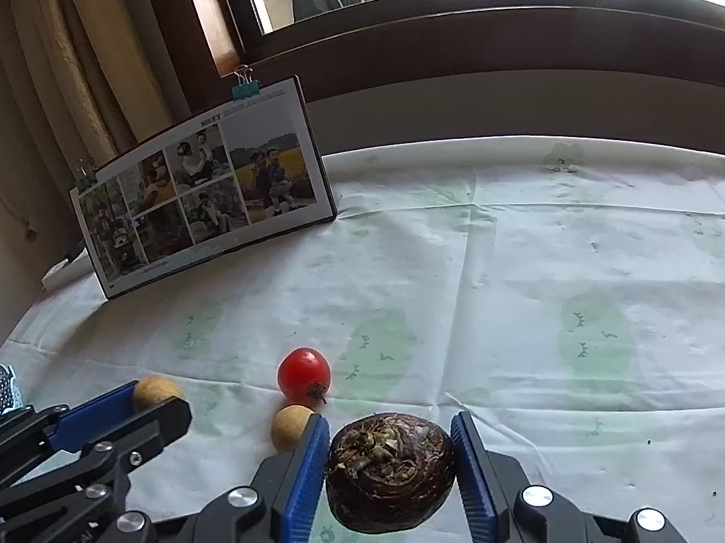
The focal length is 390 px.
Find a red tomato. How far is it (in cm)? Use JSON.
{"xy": [304, 374], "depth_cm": 19.2}
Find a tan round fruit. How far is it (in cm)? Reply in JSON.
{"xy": [153, 391], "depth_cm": 15.0}
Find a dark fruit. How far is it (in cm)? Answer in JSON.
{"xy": [391, 464], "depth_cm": 10.3}
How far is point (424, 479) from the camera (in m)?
0.103
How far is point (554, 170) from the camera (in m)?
0.325
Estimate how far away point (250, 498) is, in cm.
7.4
